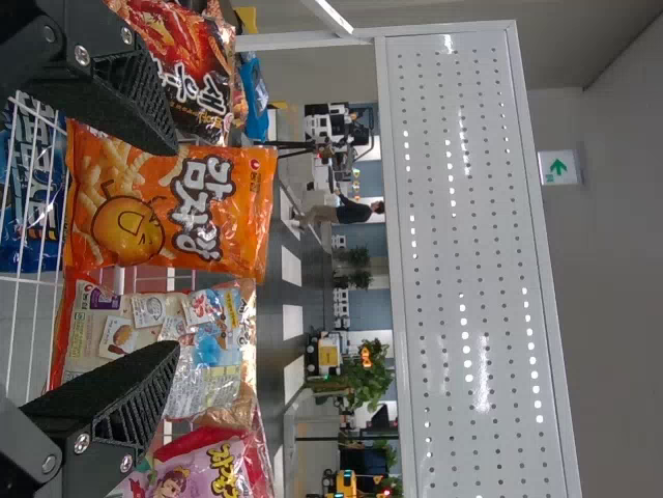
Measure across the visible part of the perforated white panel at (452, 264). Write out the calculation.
True size ~ 18.8 cm
Edge pixels: (390, 271), (549, 255)
Apparent size = sqrt((549 - 390)**2 + (271 - 255)**2) = 160 px
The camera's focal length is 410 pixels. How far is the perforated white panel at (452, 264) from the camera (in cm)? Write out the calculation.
Distance from the camera = focal length * true size / apparent size = 410 * 18.8 / 160 = 48.2 cm
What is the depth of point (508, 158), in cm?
50.5
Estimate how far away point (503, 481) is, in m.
0.437
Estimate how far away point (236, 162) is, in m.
0.480
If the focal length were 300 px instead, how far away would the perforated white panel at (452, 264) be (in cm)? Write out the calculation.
Distance from the camera = focal length * true size / apparent size = 300 * 18.8 / 160 = 35.2 cm
